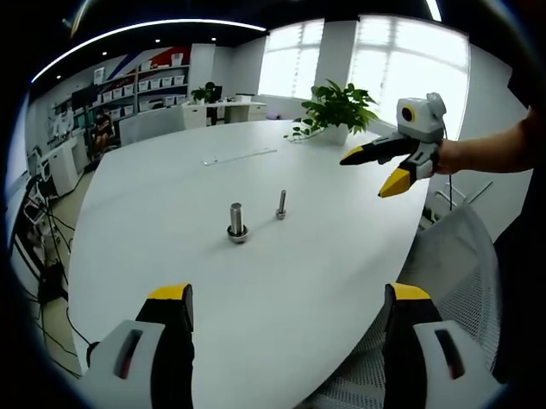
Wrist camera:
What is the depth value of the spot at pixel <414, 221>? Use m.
0.397 m
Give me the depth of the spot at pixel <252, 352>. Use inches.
6.0 in
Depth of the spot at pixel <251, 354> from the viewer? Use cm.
15.1 cm
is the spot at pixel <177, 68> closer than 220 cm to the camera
Nope
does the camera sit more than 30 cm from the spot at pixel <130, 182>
Yep
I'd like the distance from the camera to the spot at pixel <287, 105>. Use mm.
3333 mm
